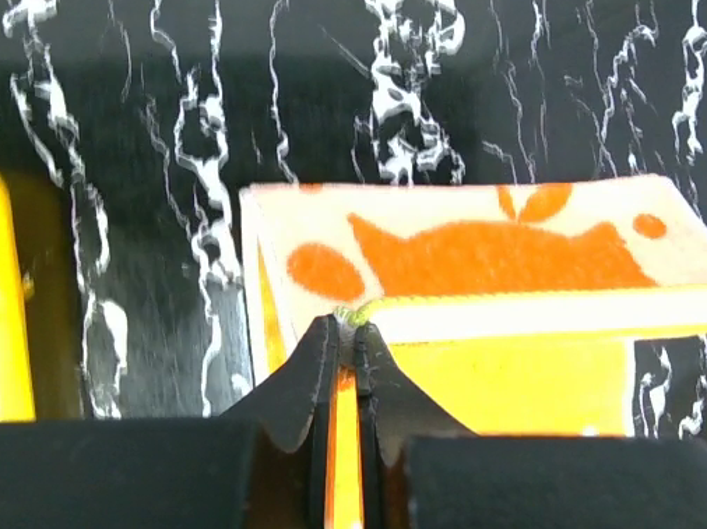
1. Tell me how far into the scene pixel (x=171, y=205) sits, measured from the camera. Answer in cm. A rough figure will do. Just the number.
25
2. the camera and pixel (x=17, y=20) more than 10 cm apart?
Yes.
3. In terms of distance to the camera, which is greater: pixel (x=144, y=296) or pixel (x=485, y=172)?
pixel (x=485, y=172)
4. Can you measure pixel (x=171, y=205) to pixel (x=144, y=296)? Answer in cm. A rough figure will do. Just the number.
4
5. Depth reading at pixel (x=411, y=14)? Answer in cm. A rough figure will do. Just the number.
28
